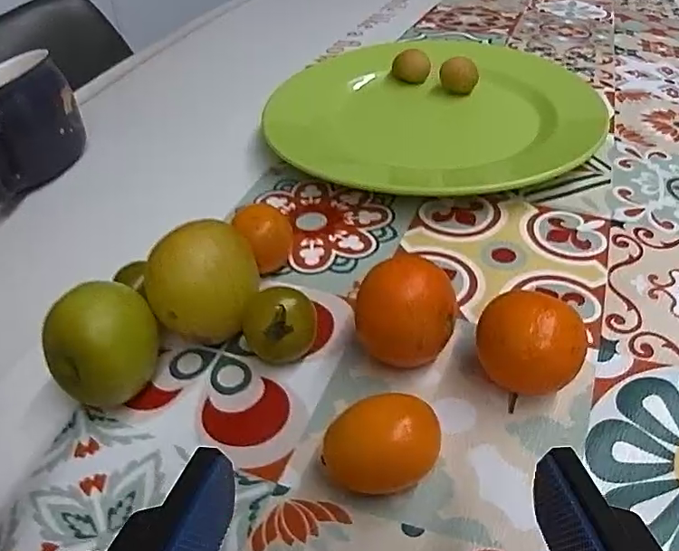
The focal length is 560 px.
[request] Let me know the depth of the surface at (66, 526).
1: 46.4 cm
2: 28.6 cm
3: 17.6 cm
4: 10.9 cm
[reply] 3
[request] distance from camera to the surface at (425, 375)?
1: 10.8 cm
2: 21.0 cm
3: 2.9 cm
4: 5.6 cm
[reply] 2
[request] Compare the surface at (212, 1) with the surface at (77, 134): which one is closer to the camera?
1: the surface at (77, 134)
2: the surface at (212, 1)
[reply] 1
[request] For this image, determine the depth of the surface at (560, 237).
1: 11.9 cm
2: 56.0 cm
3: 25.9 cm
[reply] 3
